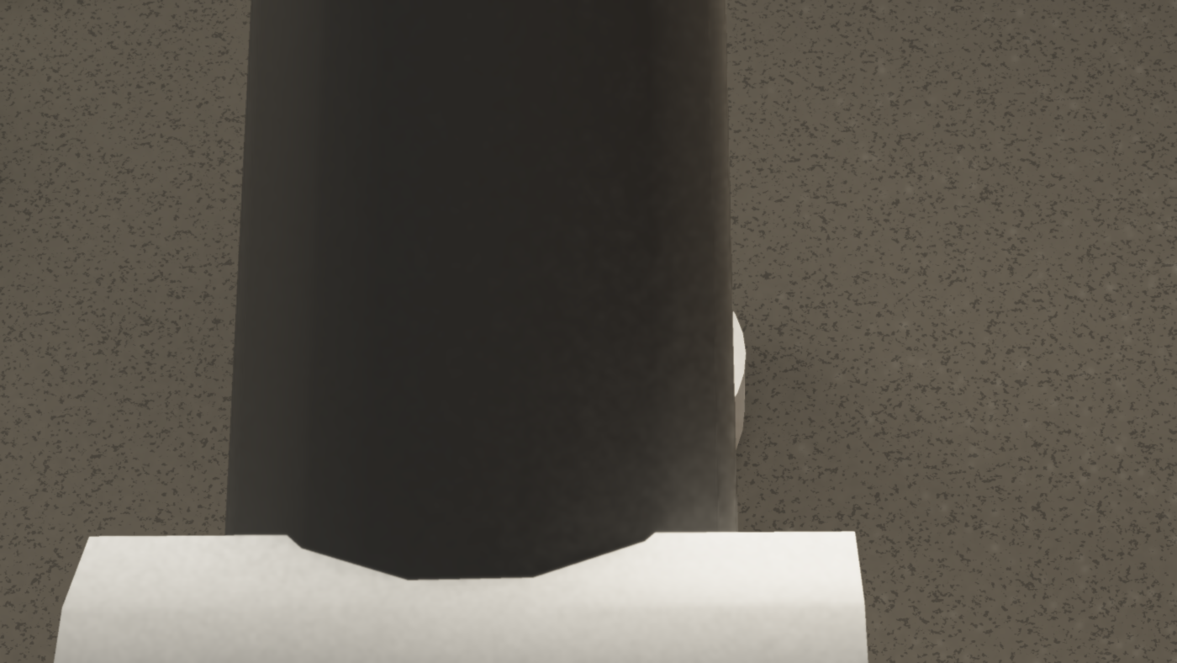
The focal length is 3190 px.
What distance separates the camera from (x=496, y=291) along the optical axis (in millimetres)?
325

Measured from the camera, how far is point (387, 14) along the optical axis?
34.1 cm

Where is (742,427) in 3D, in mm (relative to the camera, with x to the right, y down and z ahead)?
(48, 30, 999)

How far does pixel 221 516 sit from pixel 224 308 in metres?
0.09

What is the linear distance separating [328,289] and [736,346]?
65.7 cm

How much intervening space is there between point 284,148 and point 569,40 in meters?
0.03

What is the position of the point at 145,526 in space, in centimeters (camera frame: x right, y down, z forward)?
(-13.7, 6.0, 98.4)

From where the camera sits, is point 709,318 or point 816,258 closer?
point 709,318

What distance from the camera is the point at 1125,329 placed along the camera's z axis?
1030 mm

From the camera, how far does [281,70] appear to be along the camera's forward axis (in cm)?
34.9

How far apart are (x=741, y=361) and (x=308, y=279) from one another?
654mm

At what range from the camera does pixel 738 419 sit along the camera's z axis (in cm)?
98.7

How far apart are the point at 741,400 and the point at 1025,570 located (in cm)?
10.1

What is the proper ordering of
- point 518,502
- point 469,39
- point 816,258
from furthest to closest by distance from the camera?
point 816,258 → point 469,39 → point 518,502

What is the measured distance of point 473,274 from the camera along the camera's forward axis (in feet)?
1.07

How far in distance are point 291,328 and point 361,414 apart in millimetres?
16

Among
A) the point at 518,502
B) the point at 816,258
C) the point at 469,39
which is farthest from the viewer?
the point at 816,258

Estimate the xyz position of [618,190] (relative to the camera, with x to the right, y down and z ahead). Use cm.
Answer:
(0.3, -1.5, 33.5)

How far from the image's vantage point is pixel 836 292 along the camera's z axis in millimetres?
1044

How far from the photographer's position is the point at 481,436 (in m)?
0.32

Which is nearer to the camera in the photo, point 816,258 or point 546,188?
point 546,188

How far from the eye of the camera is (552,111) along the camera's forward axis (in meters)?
0.34

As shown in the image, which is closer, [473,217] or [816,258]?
[473,217]
